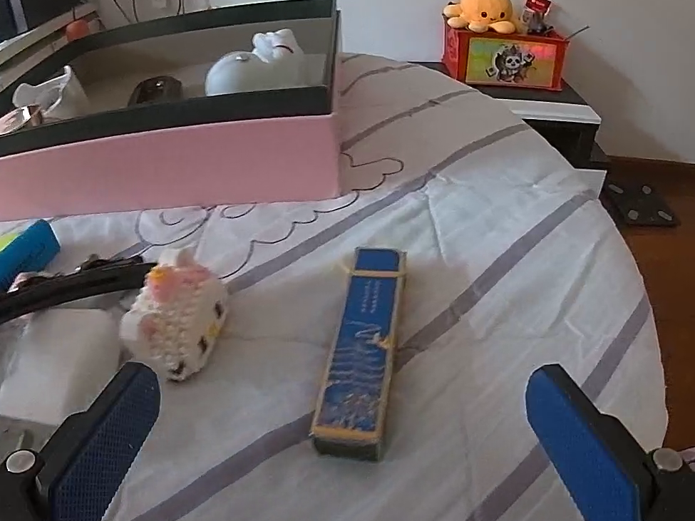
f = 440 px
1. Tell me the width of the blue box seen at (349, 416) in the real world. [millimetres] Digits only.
19
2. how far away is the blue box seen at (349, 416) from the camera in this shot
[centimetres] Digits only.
11.6
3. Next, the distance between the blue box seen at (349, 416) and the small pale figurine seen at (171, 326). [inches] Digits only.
2.5
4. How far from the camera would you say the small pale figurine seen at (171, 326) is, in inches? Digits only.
5.3
